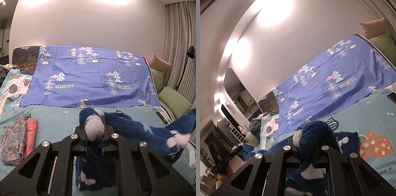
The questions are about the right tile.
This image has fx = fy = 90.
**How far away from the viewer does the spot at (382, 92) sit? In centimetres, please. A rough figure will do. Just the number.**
40

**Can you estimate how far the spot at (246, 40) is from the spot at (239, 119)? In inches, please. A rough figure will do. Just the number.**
102

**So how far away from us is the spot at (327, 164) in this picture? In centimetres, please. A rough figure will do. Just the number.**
6

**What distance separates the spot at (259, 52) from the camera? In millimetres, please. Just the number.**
1395

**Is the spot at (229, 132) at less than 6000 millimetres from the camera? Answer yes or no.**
Yes

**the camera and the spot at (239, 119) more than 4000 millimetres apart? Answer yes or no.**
No

